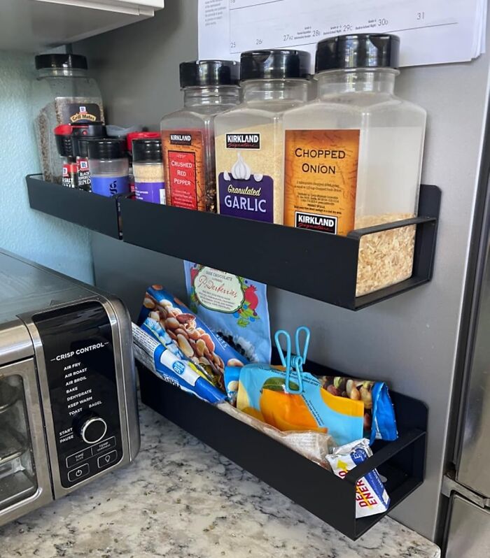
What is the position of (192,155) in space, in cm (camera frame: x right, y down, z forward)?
(-7, -16, 65)

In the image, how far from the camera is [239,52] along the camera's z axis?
721 mm

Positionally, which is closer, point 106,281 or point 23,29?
point 23,29

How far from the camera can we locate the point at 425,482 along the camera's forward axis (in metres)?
0.64

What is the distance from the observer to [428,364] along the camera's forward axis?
1.98ft

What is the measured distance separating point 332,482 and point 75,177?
638 mm

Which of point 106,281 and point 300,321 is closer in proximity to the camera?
point 300,321

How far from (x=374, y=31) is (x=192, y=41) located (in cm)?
33

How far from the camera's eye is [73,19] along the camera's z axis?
0.79 m

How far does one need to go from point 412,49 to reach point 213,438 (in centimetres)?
55

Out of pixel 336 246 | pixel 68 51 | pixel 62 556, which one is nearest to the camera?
pixel 336 246

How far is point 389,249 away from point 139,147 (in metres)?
0.37

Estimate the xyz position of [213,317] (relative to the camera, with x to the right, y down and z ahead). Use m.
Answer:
(-0.05, 0.07, 0.87)

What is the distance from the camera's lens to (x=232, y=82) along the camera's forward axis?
667 mm

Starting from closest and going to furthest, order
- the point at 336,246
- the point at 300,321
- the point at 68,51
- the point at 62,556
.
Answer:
the point at 336,246
the point at 62,556
the point at 300,321
the point at 68,51

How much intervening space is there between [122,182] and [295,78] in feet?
1.16

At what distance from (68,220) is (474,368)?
693 millimetres

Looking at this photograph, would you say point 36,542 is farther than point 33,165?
No

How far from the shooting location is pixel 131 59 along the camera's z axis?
3.02 ft

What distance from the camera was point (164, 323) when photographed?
0.86 meters

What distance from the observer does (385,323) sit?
2.10ft

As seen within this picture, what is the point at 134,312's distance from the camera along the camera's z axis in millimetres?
1085

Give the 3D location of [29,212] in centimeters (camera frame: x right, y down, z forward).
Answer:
(-45, -14, 106)
